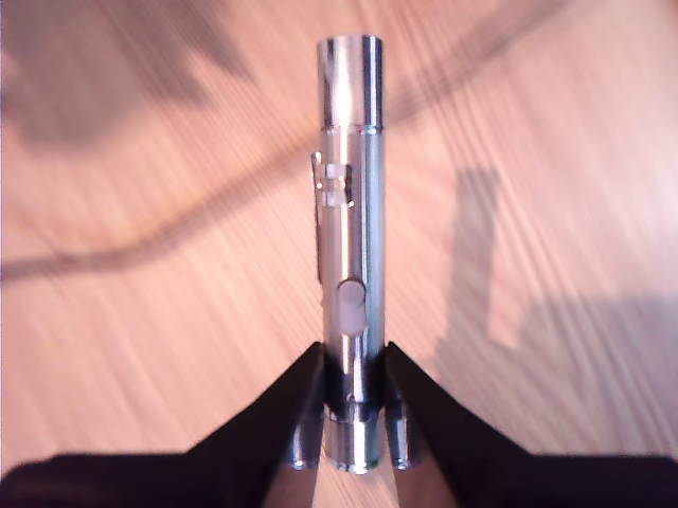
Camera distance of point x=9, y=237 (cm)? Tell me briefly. Relative to the camera, point x=9, y=237 sits at a depth of 25.7 cm.
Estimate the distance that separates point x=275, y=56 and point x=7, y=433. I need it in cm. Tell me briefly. Going straight from point x=275, y=56 to point x=7, y=433 covers 24.0 cm.
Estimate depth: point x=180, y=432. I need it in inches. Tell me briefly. Seen from the camera, point x=180, y=432 lies at a depth of 9.5 in.
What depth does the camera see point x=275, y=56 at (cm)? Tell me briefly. Along the camera's viewing axis, point x=275, y=56 is 24.5 cm out.
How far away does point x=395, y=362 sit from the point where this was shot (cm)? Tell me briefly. Seen from the camera, point x=395, y=362 lies at a depth of 11.6 cm.
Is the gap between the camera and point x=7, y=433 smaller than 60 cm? yep
